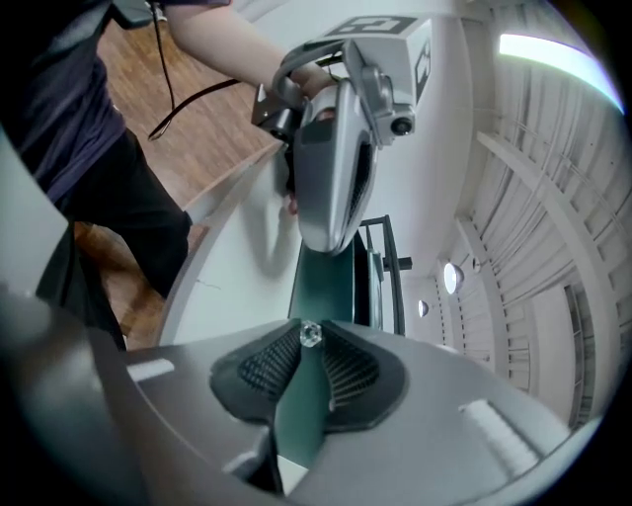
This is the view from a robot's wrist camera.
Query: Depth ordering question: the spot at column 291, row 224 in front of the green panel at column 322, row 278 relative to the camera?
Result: No.
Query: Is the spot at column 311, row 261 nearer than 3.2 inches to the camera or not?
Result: No.
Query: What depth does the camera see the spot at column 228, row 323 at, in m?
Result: 0.092 metres.
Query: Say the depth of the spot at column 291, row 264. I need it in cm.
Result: 18.6 centimetres.
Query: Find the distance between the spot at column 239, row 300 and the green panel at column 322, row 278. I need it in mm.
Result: 87 millimetres.
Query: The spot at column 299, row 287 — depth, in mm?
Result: 166 millimetres.
